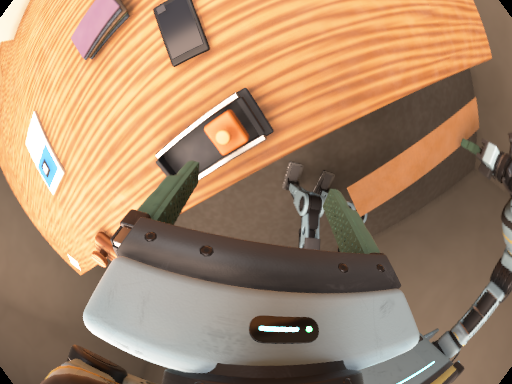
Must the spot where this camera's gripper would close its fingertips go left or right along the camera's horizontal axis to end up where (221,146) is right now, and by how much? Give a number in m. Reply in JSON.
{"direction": "left", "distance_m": 0.059}

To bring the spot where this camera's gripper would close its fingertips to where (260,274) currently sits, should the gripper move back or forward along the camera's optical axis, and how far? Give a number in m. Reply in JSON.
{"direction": "back", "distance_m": 0.098}

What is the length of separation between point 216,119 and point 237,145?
5.0 cm

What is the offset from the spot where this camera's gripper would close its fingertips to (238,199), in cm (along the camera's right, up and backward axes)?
(-12.8, -5.7, -113.2)

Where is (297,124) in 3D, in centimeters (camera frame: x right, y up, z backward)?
(7.1, 11.6, -30.2)

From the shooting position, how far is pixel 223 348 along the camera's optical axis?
0.106 feet

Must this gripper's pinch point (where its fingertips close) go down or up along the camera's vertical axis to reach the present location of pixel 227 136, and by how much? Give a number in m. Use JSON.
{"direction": "up", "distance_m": 0.070}

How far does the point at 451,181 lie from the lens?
1.094 m

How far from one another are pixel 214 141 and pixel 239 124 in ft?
0.148

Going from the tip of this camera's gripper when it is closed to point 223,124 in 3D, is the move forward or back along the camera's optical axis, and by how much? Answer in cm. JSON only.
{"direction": "forward", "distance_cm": 10.1}

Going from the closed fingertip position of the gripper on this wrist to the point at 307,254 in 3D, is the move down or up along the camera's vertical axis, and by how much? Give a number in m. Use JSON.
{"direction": "down", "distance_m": 0.029}

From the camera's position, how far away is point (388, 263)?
6.6 centimetres

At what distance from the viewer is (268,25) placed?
21.3 centimetres

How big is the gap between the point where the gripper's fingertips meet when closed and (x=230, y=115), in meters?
0.147

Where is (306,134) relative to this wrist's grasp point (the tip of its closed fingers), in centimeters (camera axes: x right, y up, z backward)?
(8.2, 9.6, -15.8)

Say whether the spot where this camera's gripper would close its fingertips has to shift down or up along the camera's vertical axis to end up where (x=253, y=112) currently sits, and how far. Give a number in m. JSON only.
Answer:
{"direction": "up", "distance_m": 0.123}

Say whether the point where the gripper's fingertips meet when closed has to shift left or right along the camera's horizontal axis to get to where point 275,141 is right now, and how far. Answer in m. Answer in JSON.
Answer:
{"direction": "right", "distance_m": 0.027}

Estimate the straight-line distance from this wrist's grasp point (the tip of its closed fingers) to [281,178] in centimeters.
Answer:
104.8

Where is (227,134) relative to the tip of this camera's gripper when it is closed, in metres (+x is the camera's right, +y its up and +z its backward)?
(-0.046, 0.073, -0.091)

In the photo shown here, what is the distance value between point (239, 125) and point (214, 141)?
45 millimetres
